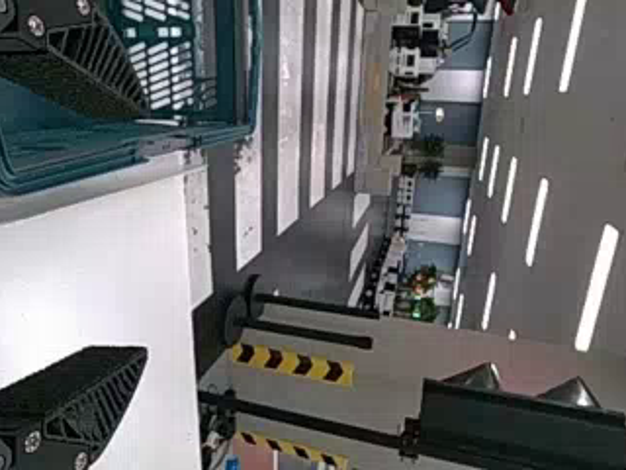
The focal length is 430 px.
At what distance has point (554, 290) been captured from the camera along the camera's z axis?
4949mm

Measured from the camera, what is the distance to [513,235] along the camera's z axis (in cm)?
735.4

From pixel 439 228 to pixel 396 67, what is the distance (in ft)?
23.229

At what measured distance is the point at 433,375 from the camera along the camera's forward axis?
253.9 cm

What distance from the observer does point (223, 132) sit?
382 millimetres

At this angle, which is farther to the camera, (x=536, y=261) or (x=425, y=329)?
(x=536, y=261)

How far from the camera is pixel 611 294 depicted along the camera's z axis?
11.658 ft

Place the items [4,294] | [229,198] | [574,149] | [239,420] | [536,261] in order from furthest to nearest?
[536,261], [574,149], [239,420], [229,198], [4,294]

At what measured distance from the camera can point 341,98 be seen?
500.4 cm

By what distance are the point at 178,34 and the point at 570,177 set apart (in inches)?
214.48

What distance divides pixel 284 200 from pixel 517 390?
6.787 feet

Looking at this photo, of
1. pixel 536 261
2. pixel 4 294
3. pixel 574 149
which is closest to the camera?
pixel 4 294

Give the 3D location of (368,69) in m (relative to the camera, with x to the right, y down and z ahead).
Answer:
(0.840, -2.513, 6.433)

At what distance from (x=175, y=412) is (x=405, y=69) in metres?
8.738

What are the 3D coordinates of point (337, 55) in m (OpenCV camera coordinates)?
(0.259, -1.924, 4.539)

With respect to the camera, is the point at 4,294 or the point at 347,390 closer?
the point at 4,294

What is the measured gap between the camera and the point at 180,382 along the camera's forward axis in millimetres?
663

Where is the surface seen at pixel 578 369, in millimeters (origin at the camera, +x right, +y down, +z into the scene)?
(1628, 826, 2629)

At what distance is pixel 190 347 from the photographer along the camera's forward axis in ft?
2.219

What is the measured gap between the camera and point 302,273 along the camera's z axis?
166.15 inches

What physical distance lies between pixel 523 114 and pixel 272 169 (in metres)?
6.387

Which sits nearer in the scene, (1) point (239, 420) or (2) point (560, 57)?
(1) point (239, 420)

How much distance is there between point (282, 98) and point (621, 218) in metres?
2.938
